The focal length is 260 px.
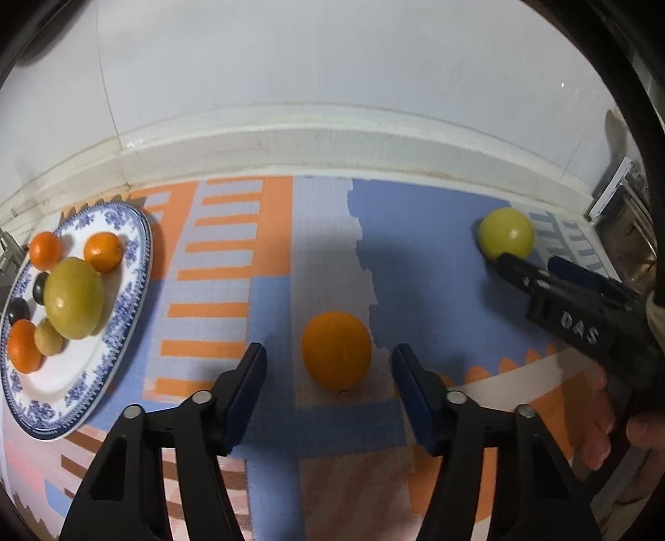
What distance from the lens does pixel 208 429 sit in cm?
6.2

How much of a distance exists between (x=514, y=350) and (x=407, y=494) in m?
0.11

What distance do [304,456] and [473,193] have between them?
0.905 feet

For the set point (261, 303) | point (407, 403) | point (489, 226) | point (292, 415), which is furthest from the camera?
point (489, 226)

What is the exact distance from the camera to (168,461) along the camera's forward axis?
0.278ft

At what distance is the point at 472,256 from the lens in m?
0.18

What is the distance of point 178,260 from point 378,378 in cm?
14.6

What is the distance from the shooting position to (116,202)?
17.1 cm

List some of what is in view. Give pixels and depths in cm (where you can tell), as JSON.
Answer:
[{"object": "blue-and-white plate", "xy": [136, 266], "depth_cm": 13.4}, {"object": "tap fitting", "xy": [6, 250]}, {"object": "orange", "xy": [337, 352], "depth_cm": 10.4}]

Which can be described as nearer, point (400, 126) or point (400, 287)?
point (400, 287)

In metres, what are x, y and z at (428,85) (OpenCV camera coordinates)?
(0.091, -0.182, 0.171)

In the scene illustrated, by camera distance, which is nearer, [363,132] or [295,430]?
[295,430]

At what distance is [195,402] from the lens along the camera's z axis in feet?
0.22

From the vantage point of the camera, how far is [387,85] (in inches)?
6.85

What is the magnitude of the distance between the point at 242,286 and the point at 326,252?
5.8cm

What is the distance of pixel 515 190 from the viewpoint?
25.3cm

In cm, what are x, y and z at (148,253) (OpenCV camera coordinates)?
(-12.1, -1.9, 13.9)

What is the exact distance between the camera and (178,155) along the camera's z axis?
7.61 inches
